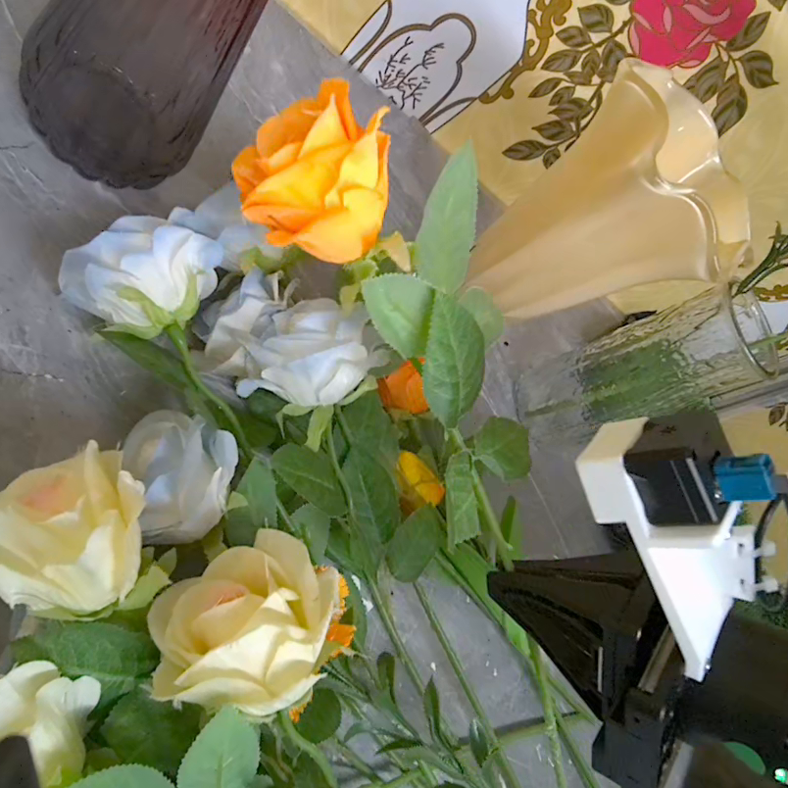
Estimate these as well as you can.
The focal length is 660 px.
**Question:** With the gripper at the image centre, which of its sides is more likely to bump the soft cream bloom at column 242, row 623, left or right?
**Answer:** left

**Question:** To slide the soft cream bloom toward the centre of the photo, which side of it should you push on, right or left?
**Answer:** left

